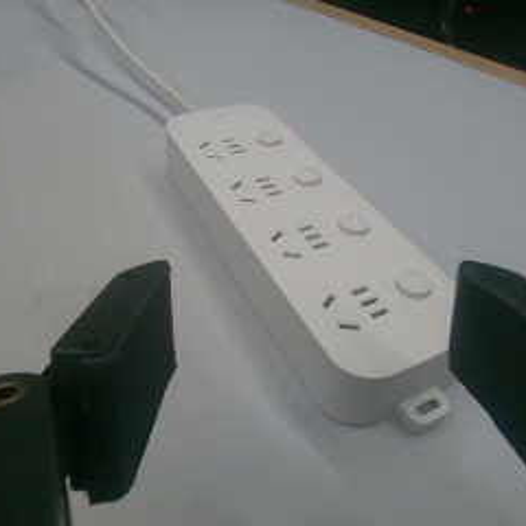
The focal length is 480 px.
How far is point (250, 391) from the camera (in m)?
0.184
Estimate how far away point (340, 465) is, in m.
0.165
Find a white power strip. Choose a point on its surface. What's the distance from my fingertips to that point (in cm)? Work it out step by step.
Where the fingertips would meet: at (297, 299), depth ≈ 11.2 cm
White power strip: at (349, 292), depth ≈ 17.9 cm
Ahead = object depth - fingertip depth = 17.9 - 11.2 = 6.7 cm
Right of the fingertips ≈ 2.5 cm
Down from the fingertips ≈ 0.2 cm
Straight-line distance = sqrt(ahead^2 + right^2 + down^2) = sqrt(6.7^2 + 2.5^2 + 0.2^2) = 7.2 cm
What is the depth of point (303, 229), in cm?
20.6
